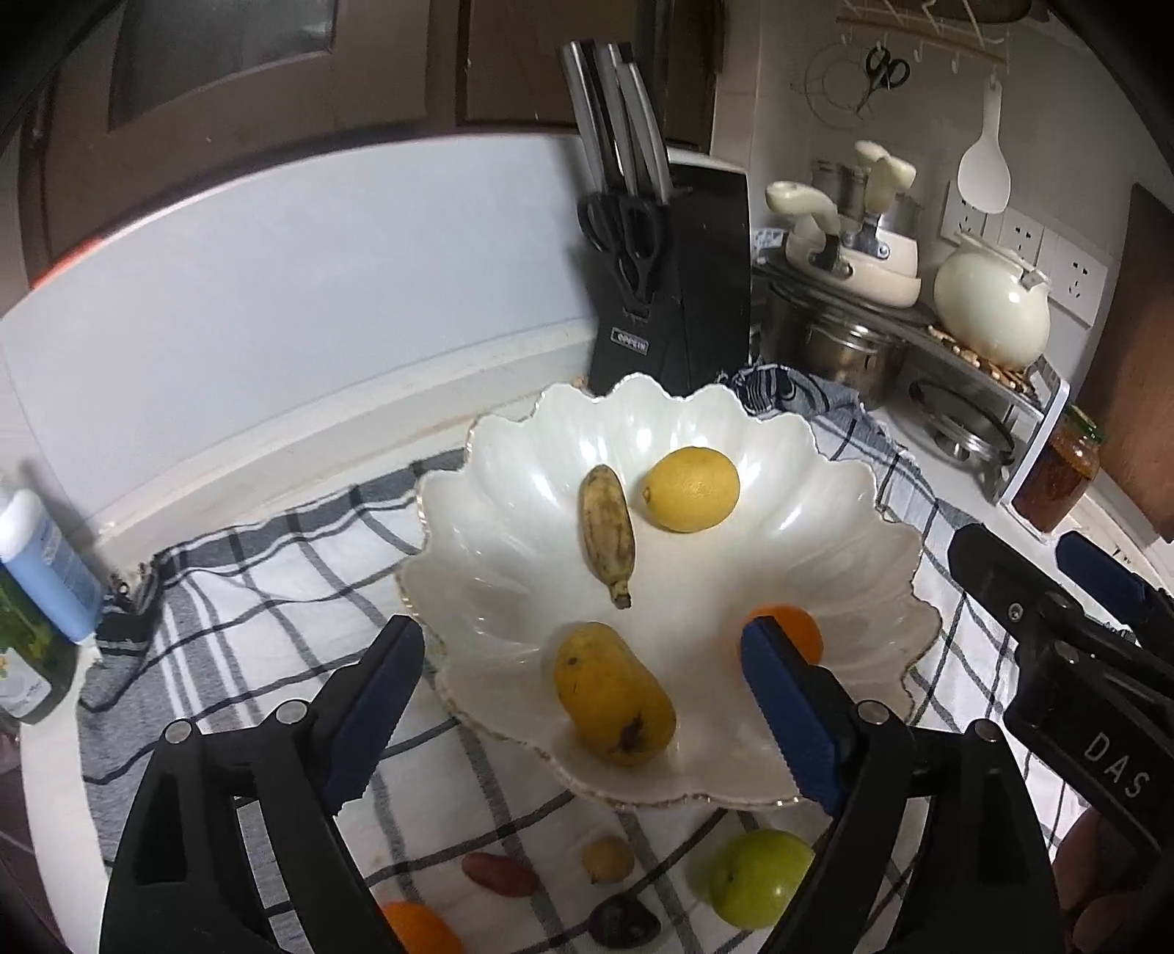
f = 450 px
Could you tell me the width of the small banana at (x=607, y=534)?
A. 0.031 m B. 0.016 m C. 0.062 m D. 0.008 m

A

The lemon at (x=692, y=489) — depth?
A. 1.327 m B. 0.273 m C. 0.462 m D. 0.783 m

B

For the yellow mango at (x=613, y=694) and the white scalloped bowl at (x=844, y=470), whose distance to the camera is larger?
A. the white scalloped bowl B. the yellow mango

A

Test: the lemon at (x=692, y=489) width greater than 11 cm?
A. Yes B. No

B

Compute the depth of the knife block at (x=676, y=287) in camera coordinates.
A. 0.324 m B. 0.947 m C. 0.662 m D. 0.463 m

A

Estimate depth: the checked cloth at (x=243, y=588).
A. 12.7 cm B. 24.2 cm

B

